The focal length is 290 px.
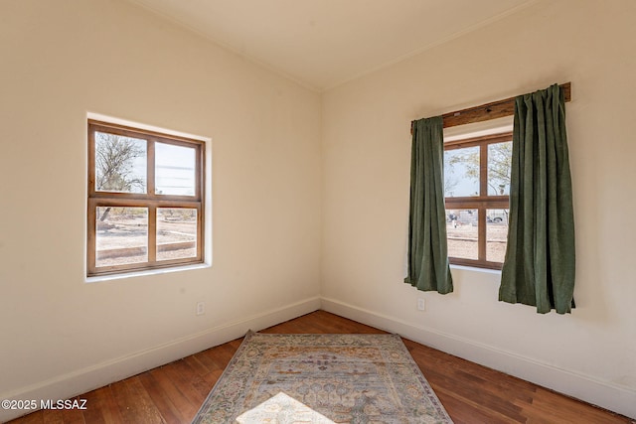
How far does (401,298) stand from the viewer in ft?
9.86

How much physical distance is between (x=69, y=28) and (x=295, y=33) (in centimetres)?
170

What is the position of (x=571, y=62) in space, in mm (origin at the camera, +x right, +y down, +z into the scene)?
(1837, -1086, 2064)

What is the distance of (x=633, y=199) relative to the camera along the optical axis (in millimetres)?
1874

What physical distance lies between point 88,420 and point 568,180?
3557 mm

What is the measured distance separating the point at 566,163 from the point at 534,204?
1.12ft

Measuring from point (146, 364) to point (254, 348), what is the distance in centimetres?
88

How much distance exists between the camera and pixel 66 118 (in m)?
1.96

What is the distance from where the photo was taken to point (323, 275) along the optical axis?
12.6ft

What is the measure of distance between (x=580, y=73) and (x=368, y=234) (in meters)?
2.21

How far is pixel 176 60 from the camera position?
2496 mm

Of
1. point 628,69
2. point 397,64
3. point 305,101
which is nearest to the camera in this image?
point 628,69

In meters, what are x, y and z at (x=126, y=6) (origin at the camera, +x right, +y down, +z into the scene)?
(-1.49, -1.60, 2.22)

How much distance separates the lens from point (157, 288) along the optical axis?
240 cm

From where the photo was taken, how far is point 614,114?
1930 mm

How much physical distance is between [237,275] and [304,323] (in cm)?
102

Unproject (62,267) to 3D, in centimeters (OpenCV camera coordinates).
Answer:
(-176, 38, 197)

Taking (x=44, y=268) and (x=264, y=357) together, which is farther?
(x=264, y=357)

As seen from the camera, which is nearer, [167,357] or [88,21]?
[88,21]

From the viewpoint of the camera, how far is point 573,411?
1.90 metres

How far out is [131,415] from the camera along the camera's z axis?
1.81m

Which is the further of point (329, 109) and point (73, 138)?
point (329, 109)

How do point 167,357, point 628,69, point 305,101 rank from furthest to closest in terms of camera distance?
point 305,101, point 167,357, point 628,69
